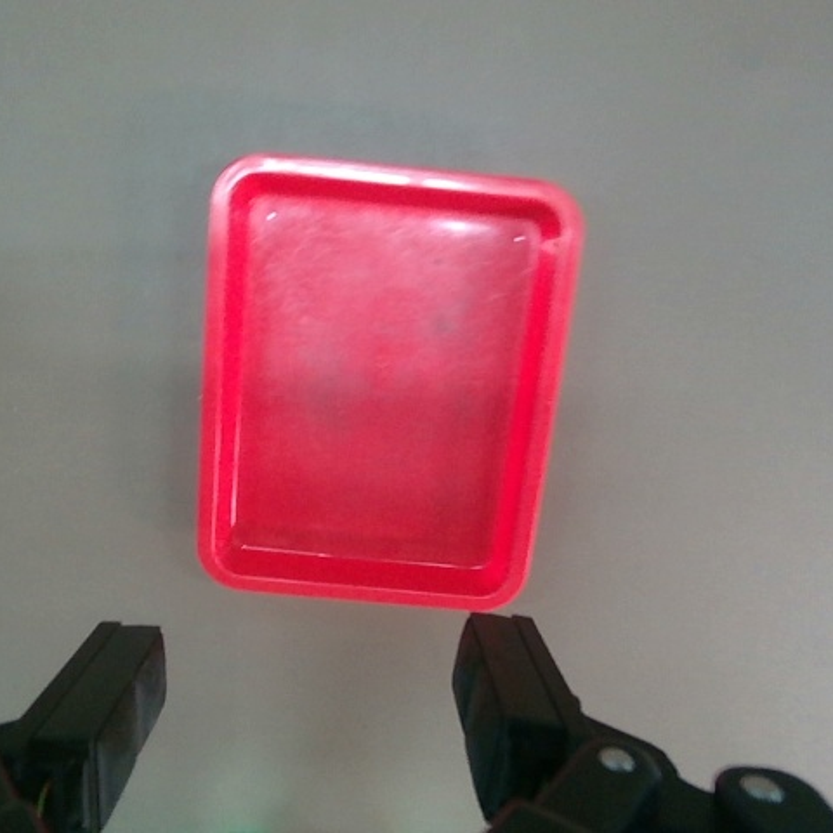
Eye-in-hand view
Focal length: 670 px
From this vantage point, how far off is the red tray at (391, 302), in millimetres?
517 millimetres from the camera.

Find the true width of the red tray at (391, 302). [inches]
Close to 10.4 inches.

